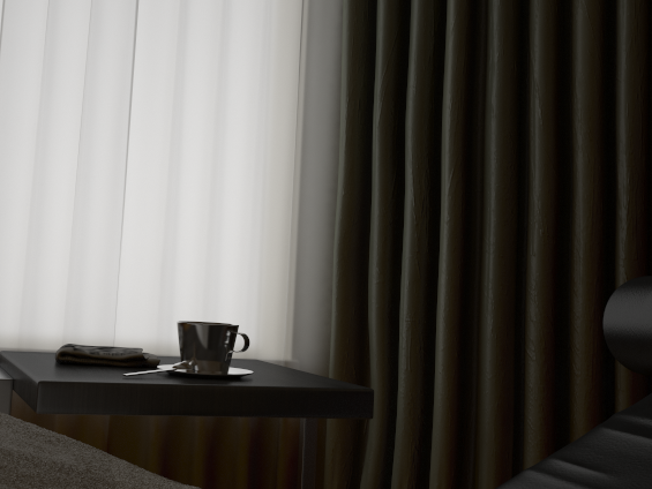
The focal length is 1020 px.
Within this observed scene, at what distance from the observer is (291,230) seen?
257 cm

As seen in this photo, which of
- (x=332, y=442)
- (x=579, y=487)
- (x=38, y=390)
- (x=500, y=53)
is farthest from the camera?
(x=332, y=442)

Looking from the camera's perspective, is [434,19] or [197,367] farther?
[434,19]

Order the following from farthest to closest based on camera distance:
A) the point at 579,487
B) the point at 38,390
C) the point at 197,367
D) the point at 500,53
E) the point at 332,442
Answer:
the point at 332,442, the point at 500,53, the point at 197,367, the point at 38,390, the point at 579,487

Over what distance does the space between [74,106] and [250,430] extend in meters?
0.91

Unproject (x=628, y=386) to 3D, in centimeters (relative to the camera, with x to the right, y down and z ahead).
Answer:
(61, 29, 219)

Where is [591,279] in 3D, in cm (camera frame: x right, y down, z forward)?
(55, 7, 222)

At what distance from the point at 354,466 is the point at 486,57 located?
40.3 inches

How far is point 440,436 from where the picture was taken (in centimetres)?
230

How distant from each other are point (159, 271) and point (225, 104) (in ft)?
1.48

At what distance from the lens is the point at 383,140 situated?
8.05 ft

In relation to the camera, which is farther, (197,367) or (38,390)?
(197,367)

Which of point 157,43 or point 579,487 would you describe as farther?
point 157,43

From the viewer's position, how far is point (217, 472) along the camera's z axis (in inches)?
100

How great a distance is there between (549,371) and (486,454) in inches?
8.8

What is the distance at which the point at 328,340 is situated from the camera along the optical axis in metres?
2.61

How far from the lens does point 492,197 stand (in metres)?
2.30

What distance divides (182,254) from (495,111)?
0.83m

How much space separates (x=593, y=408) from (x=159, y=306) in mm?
1010

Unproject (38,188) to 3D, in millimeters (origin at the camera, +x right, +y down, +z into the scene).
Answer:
(-693, -133, 2411)

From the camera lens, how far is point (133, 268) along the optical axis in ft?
8.25

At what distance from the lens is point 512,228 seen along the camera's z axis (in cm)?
230

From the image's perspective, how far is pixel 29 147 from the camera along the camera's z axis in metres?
2.44
